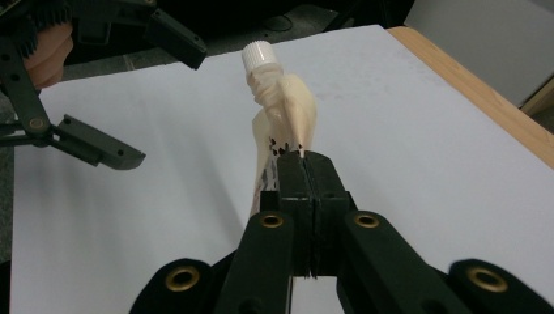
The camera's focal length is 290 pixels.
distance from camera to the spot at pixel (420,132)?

Approximately 325 millimeters.

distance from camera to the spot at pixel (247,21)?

Approximately 1488 millimeters.

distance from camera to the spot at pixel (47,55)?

Approximately 171 millimeters.

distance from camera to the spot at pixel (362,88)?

Approximately 365 millimeters.

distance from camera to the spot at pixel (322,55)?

Approximately 401 millimeters.

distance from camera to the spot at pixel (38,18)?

Approximately 155 millimeters.

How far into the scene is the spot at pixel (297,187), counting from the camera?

Approximately 81 millimeters.

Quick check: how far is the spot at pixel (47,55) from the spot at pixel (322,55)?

Approximately 318 millimeters.

